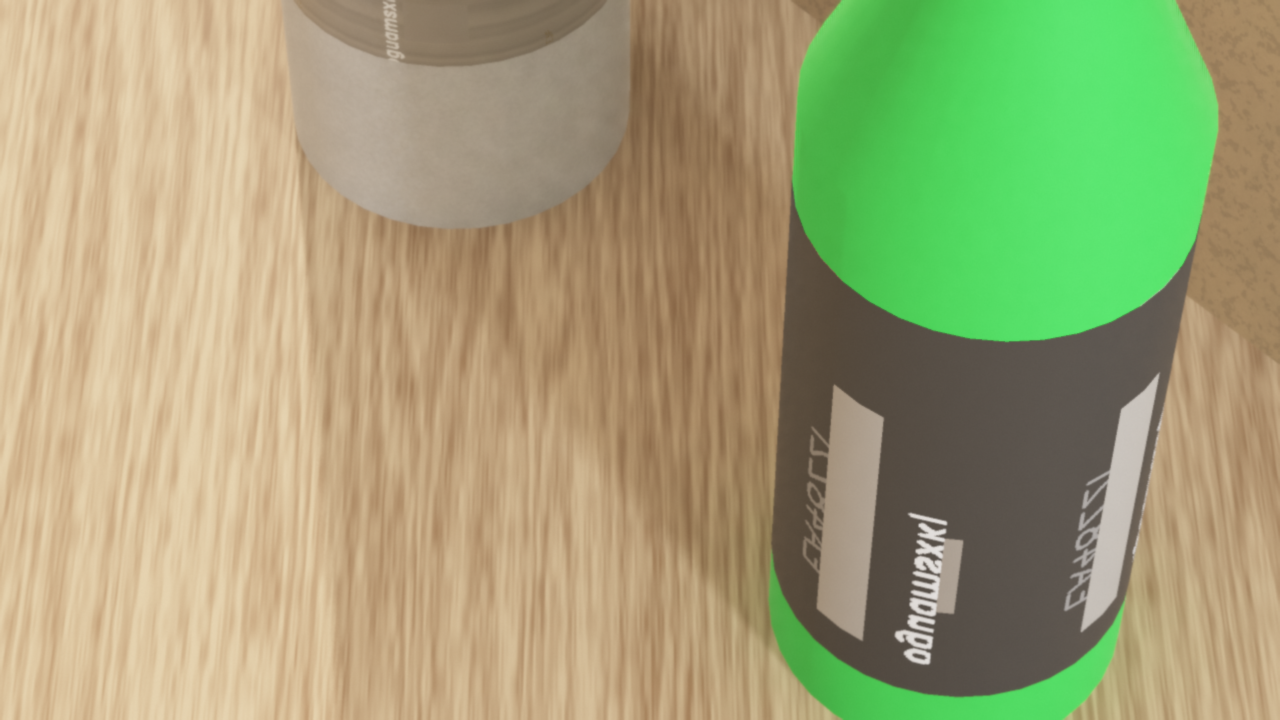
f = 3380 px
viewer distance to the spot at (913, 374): 17.7 in
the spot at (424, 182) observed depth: 22.7 in
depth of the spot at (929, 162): 16.8 in
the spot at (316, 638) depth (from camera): 20.9 in
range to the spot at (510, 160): 22.6 in
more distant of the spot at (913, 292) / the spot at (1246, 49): The spot at (1246, 49)
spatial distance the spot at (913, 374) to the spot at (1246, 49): 4.3 in
